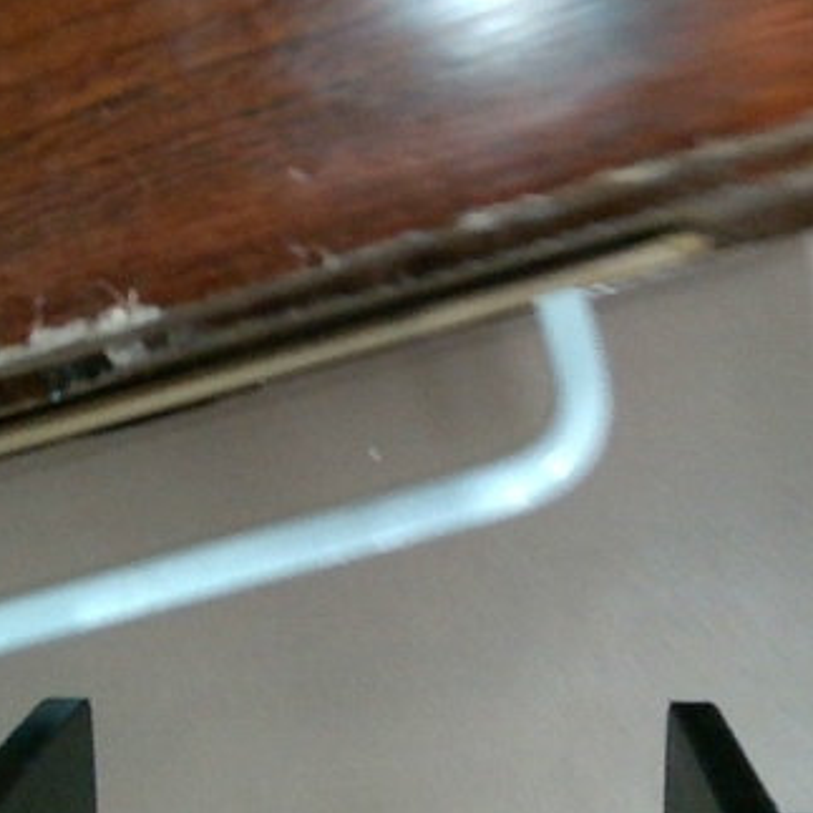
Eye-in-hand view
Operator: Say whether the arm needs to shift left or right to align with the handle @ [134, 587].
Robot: I'd say left.
